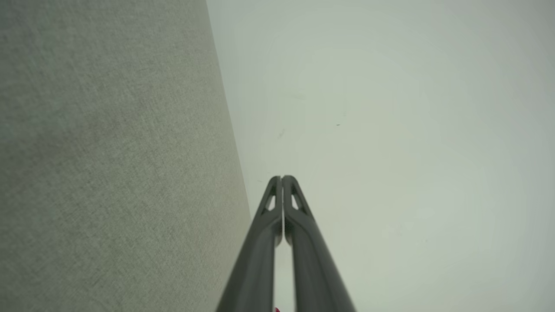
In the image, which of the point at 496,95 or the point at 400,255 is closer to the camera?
the point at 496,95

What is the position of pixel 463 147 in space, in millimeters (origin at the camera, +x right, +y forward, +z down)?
(456, 499, -5)

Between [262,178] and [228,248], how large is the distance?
1.125ft

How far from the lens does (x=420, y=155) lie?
1.737 feet

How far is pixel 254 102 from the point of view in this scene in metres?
0.549

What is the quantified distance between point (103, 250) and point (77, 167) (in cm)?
5.4

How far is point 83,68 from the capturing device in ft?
0.387

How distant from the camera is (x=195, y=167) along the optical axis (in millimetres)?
233

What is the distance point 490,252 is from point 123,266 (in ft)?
3.063

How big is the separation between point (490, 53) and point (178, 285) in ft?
2.152

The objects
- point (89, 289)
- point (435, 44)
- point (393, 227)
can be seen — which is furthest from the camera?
point (393, 227)

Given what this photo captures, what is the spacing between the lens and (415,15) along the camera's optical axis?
409 millimetres

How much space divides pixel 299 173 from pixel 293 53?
0.318 metres

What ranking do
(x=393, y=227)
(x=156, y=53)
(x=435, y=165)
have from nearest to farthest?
(x=156, y=53) < (x=435, y=165) < (x=393, y=227)

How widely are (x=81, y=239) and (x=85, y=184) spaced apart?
0.101ft

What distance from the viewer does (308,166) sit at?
60.7 cm

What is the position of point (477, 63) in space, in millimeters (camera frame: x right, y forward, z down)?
(419, 419, -178)

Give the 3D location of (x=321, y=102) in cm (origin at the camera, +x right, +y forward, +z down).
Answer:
(11.5, 52.6, -11.6)

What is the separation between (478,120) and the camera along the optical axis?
1.536 feet

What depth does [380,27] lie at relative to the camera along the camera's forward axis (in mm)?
434

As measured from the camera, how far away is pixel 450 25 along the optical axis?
401 mm

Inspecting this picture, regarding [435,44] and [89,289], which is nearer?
[89,289]

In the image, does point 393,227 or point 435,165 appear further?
point 393,227
